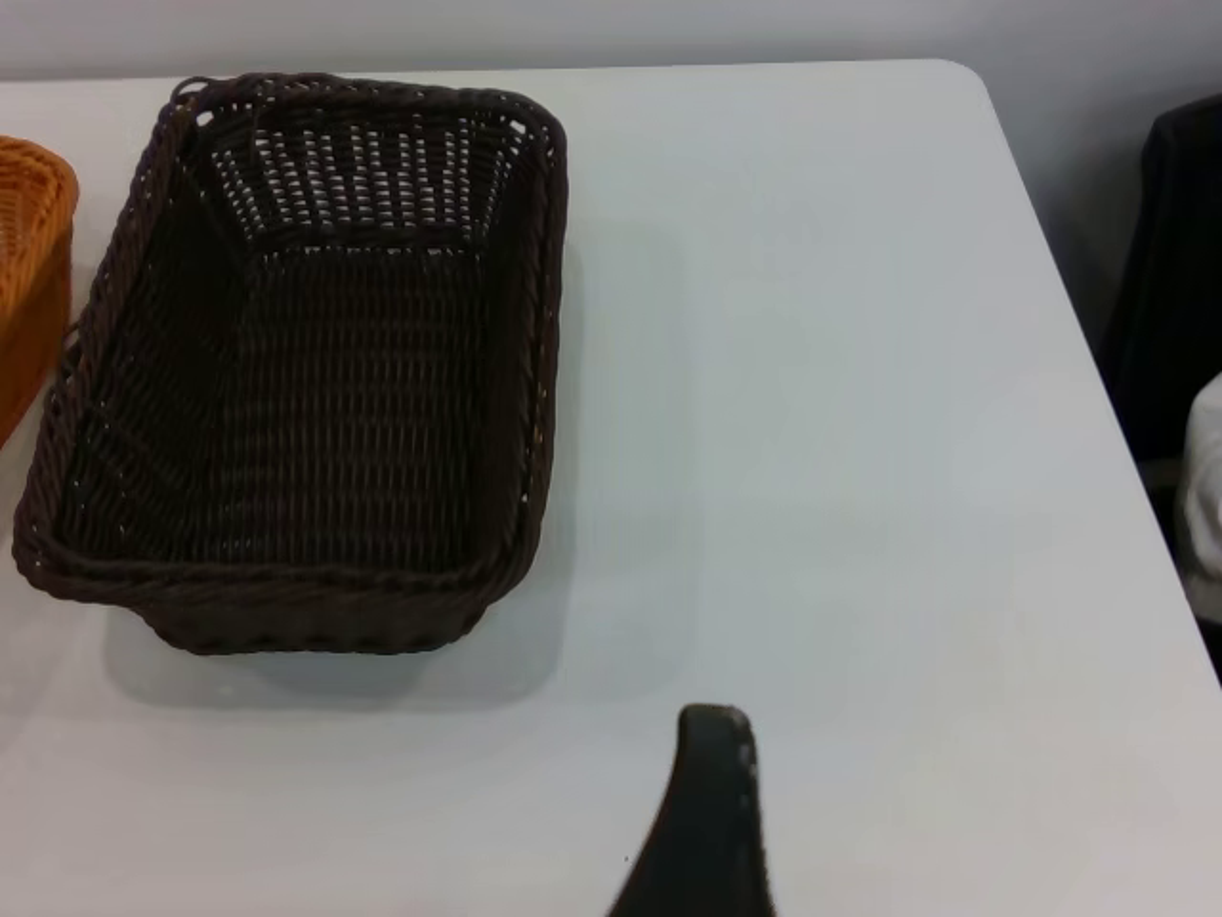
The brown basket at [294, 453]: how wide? 8.1 in
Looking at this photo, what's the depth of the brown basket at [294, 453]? 22.7 in
